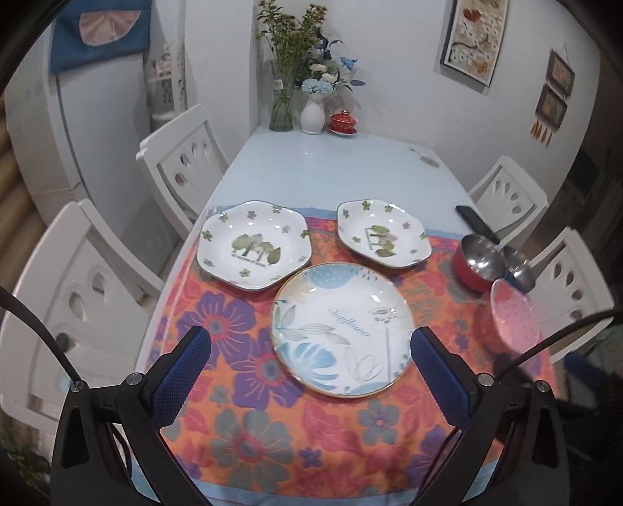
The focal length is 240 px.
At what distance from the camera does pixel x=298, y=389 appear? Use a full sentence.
Pixel x=298, y=389 lies at roughly 265 millimeters from the camera.
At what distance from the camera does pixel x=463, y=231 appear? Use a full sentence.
Pixel x=463, y=231 lies at roughly 529 millimeters from the camera.
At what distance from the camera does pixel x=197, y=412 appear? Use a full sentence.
Pixel x=197, y=412 lies at roughly 224 millimeters from the camera.
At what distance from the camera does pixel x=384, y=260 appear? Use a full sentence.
Pixel x=384, y=260 lies at roughly 407 millimeters from the camera.
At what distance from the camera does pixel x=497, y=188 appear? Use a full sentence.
Pixel x=497, y=188 lies at roughly 758 millimeters from the camera.
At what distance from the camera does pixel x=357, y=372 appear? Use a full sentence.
Pixel x=357, y=372 lies at roughly 279 millimeters from the camera.
